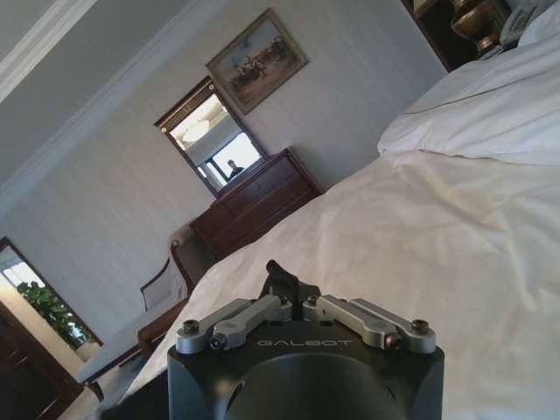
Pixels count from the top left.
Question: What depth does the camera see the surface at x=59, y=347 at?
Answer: Close to 456 cm.

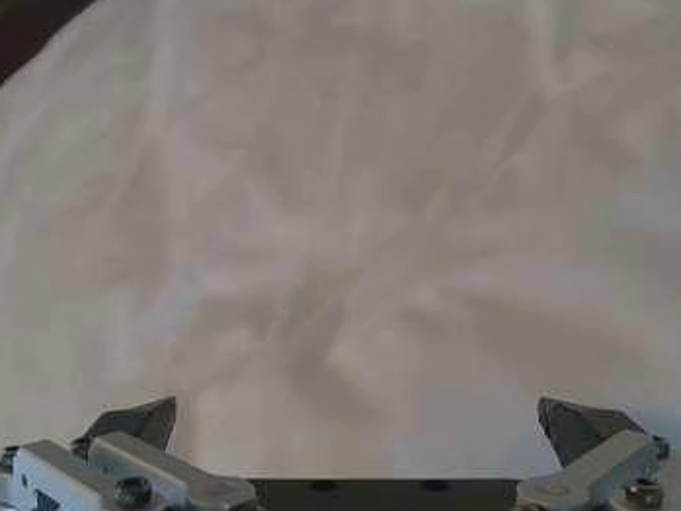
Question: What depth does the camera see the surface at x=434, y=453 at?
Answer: Close to 24 cm.

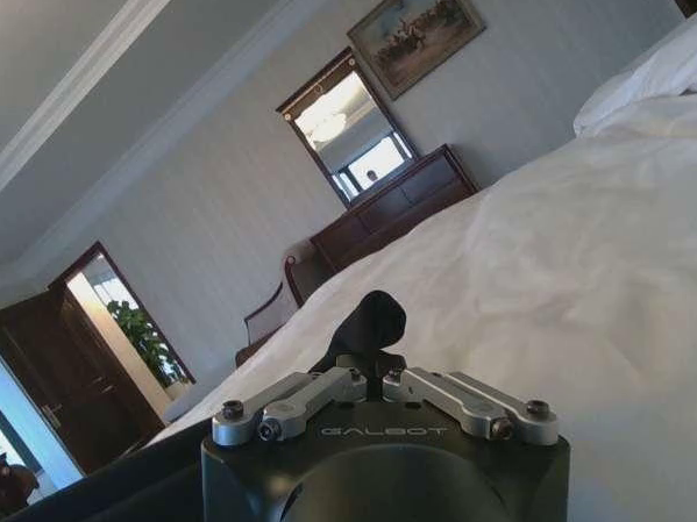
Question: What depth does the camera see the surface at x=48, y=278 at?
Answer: Close to 468 cm.

